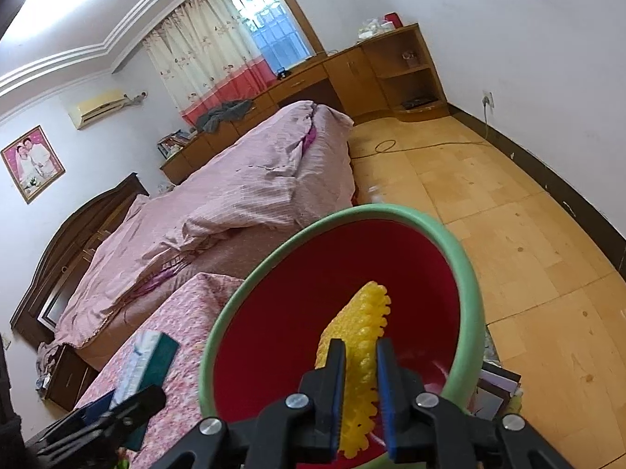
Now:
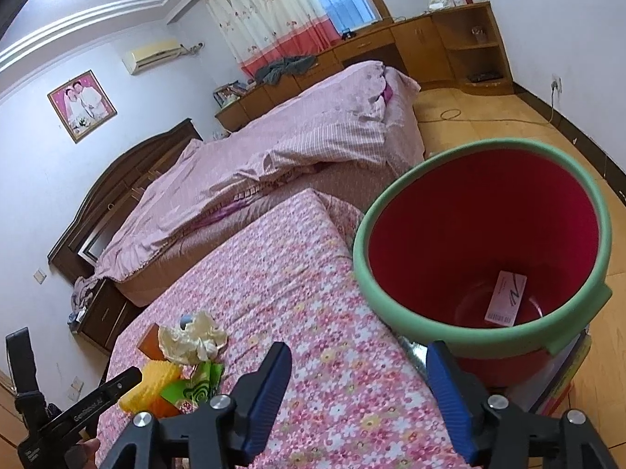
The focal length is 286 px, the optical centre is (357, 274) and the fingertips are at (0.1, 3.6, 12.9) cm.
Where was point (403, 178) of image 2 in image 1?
[269, 259]
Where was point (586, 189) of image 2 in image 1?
[446, 257]
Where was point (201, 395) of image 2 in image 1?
out of view
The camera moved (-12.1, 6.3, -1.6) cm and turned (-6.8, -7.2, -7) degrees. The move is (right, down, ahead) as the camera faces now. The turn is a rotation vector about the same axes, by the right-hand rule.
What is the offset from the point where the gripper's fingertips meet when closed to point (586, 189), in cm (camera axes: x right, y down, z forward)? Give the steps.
In image 1: (446, 257)
Lens distortion: too large to triangulate
Depth by eye ≈ 18.8 cm
Right of the camera ≈ 20.8 cm
Down from the camera ≈ -7.8 cm
From the fingertips = (right, down, depth) − fingertips = (20.8, -7.8, 18.8) − (0.1, 3.6, 12.9) = (20.7, -11.4, 5.9) cm
Between the fingers? no
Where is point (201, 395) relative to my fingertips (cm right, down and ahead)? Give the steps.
In image 1: out of view, so can't triangulate
Depth by eye ≈ 23.9 cm
Right of the camera ≈ -15.7 cm
Down from the camera ≈ 12.2 cm
From the fingertips = (right, down, depth) − fingertips = (-15.7, 12.2, 23.9) − (0.1, 3.6, 12.9) = (-15.8, 8.6, 11.0) cm
Between the fingers? no
